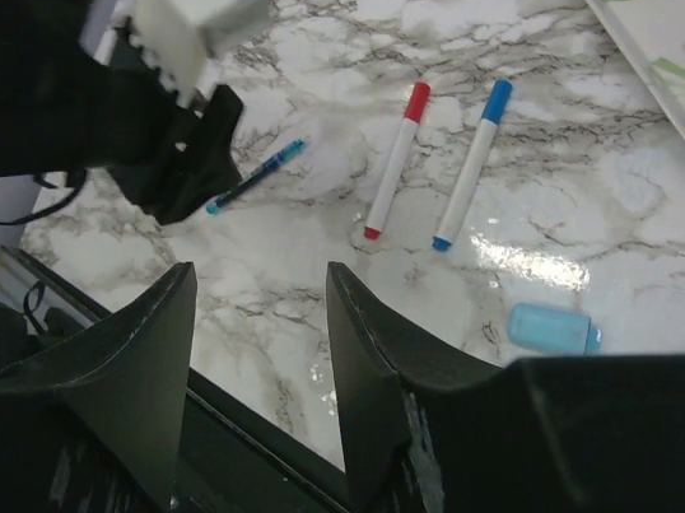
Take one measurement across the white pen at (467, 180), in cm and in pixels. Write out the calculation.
Actual size ≈ 12.4 cm
Endpoints: (440, 251), (507, 80)
Size in pixels = √((507 − 440)² + (251 − 80)²) = 184 px
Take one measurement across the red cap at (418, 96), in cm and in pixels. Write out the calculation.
Actual size ≈ 2.8 cm
Endpoints: (412, 118), (423, 83)
Size in pixels = √((423 − 412)² + (118 − 83)²) = 37 px
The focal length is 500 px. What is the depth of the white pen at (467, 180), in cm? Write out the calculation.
Depth = focal length × actual size ÷ size in pixels = 500 × 12.4 ÷ 184 = 33.7 cm
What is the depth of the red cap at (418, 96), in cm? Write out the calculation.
Depth = focal length × actual size ÷ size in pixels = 500 × 2.8 ÷ 37 = 37.8 cm
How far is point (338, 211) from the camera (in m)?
0.397
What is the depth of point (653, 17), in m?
0.296
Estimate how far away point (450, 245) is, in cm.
33.5
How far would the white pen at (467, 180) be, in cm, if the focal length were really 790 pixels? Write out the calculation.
Depth = focal length × actual size ÷ size in pixels = 790 × 12.4 ÷ 184 = 53.2 cm
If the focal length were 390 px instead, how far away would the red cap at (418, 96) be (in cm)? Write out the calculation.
Depth = focal length × actual size ÷ size in pixels = 390 × 2.8 ÷ 37 = 29.5 cm
